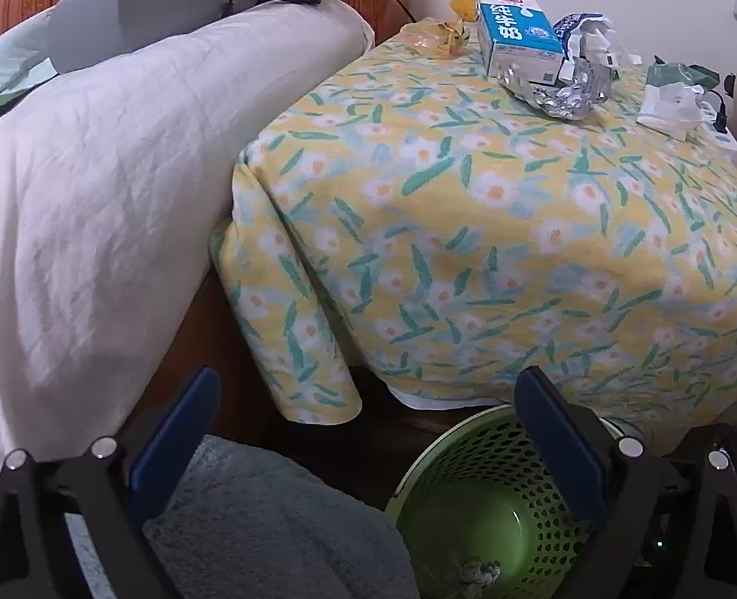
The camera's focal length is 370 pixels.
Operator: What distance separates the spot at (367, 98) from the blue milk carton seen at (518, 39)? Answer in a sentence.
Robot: distance from the spot at (367, 98) to the blue milk carton seen at (518, 39) is roughly 0.147 m
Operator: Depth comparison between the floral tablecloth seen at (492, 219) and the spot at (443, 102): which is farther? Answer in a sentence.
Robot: Checking the floral tablecloth seen at (492, 219) against the spot at (443, 102), the farther from the camera turns out to be the spot at (443, 102).
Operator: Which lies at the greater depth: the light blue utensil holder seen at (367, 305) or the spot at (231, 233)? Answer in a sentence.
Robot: This photo doesn't show any light blue utensil holder.
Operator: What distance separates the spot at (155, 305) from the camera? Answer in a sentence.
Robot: The camera depth at the spot at (155, 305) is 0.150 m.
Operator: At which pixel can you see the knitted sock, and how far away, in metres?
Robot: I don't see any knitted sock in this image.
